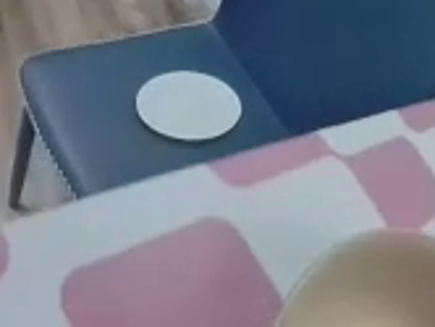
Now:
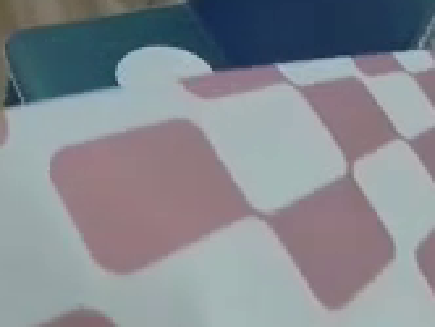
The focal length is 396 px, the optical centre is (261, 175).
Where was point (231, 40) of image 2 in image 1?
[260, 67]
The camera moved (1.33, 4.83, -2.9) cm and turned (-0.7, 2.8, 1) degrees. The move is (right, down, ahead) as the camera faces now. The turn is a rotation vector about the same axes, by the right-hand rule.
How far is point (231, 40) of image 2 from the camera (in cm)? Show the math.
In image 1: (260, 67)
Lens distortion: too large to triangulate
Estimated depth ≈ 76.7 cm
